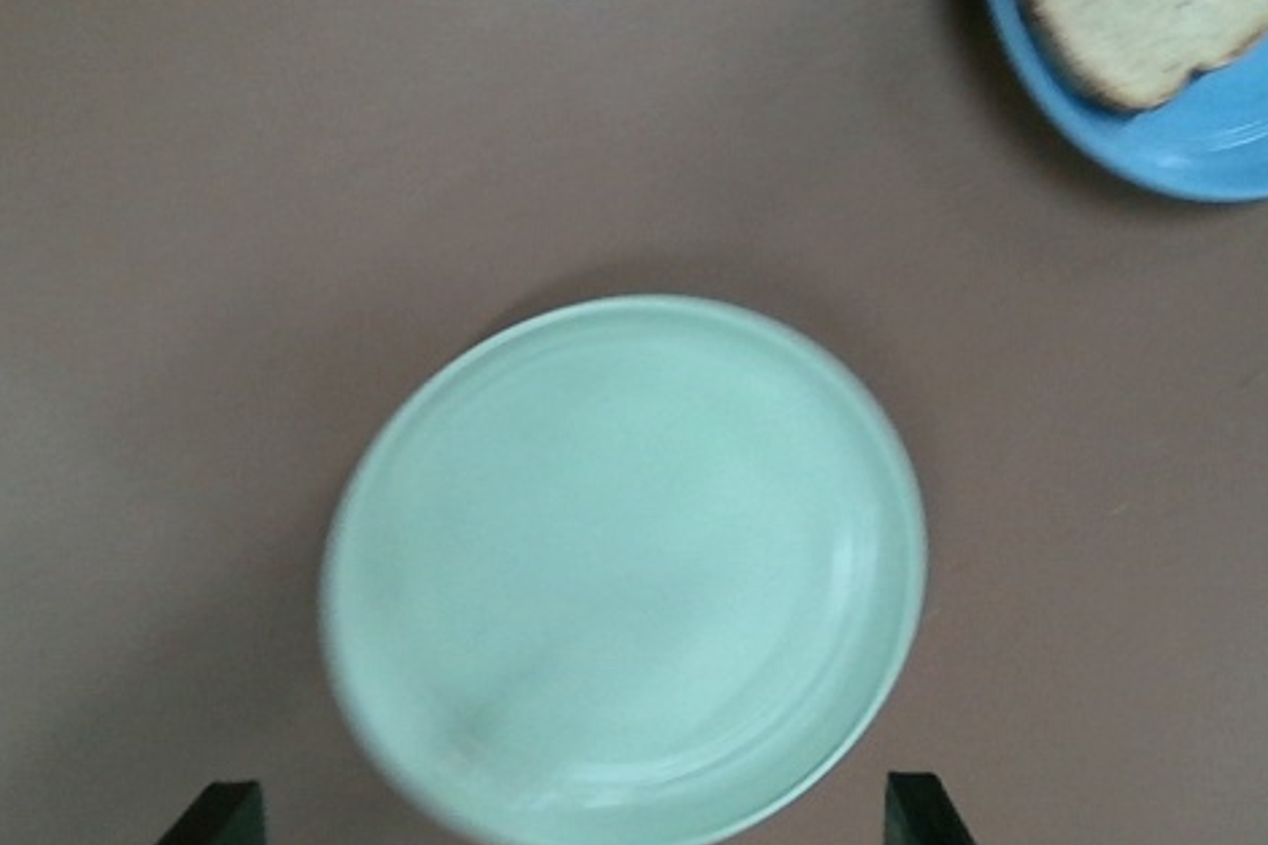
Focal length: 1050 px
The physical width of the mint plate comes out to 8.1 inches.
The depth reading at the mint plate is 14.4 inches.
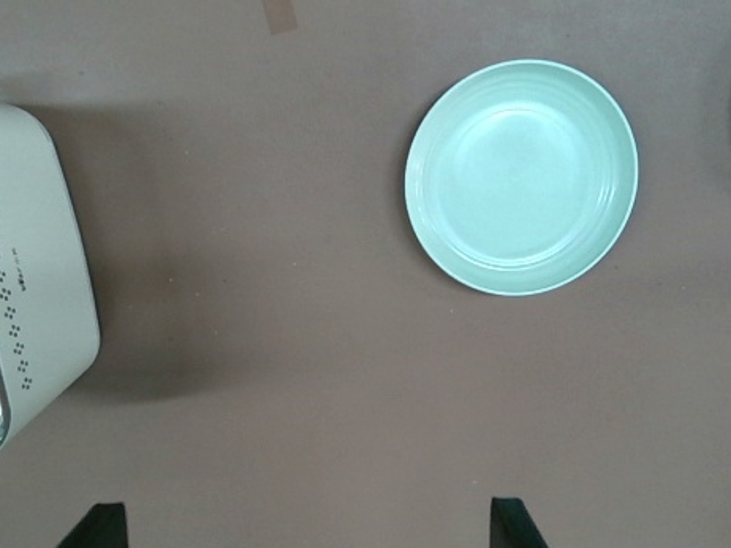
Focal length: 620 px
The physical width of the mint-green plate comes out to 8.0 inches.
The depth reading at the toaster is 17.6 inches.
